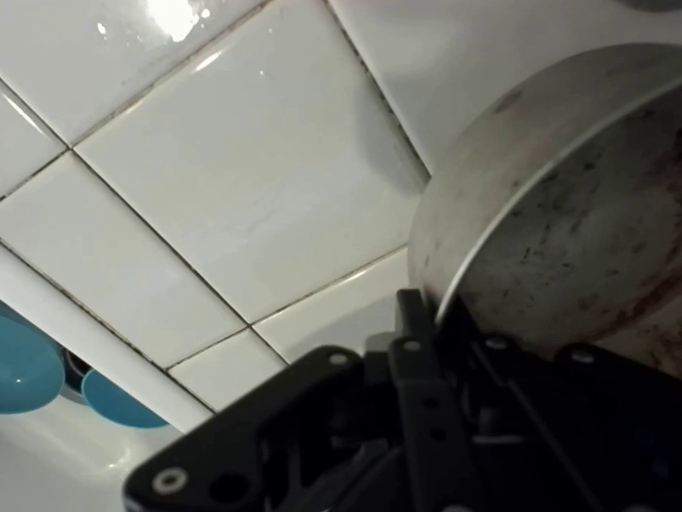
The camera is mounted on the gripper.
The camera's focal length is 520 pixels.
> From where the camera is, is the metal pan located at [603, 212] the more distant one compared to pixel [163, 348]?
No
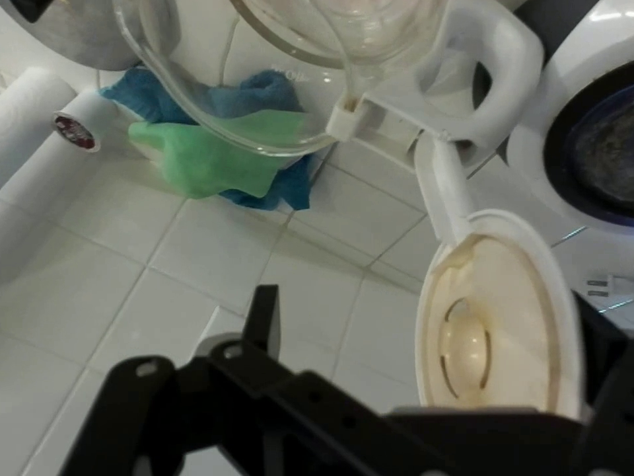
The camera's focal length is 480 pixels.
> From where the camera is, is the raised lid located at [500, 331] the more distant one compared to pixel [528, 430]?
Yes
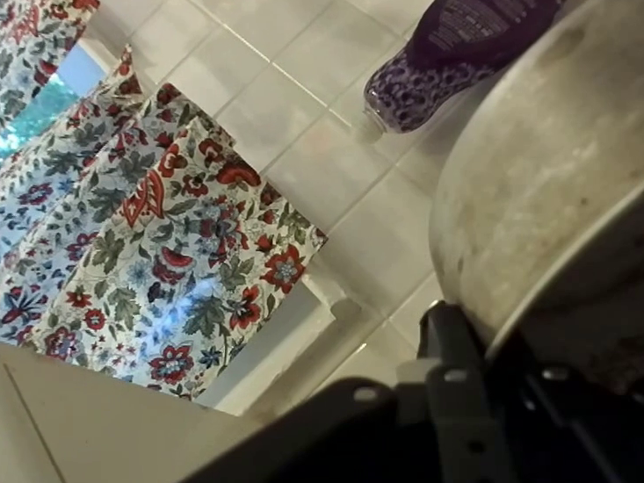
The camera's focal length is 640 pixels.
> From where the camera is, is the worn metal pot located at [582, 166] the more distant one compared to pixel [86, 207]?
No
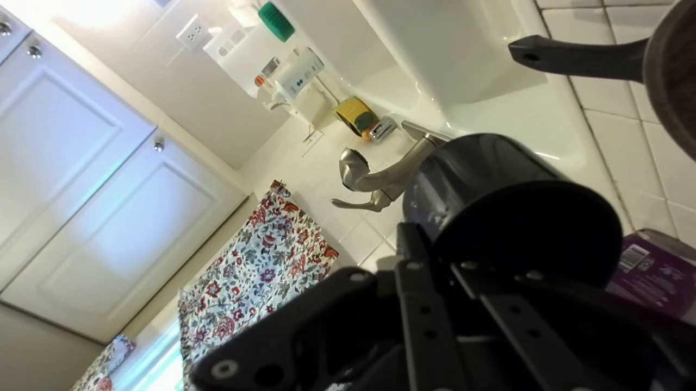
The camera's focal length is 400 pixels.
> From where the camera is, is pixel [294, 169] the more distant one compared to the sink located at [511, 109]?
Yes
